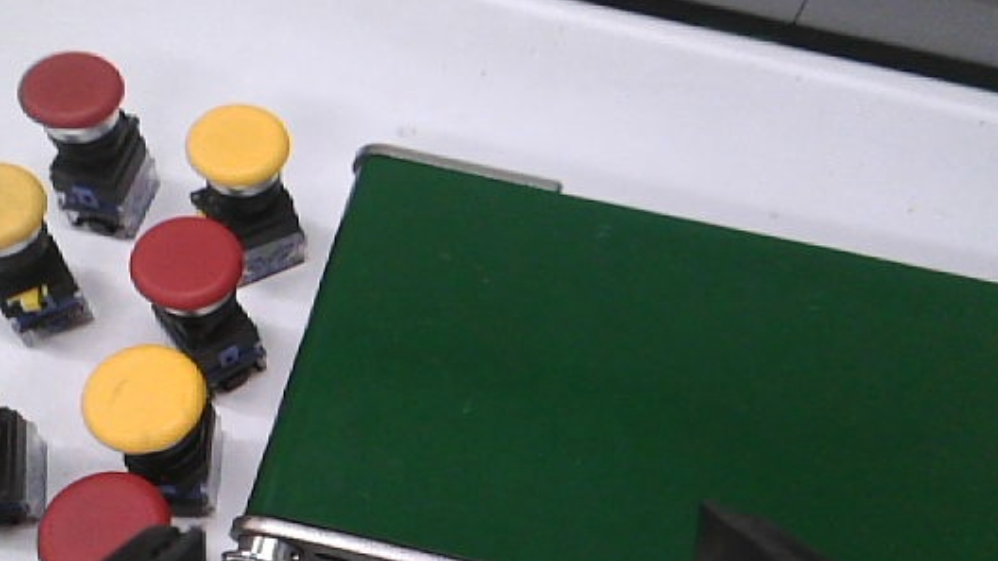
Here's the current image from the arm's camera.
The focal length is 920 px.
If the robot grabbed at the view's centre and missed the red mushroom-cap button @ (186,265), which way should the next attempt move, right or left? left
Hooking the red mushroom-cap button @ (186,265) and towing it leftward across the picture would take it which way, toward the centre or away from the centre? away from the centre
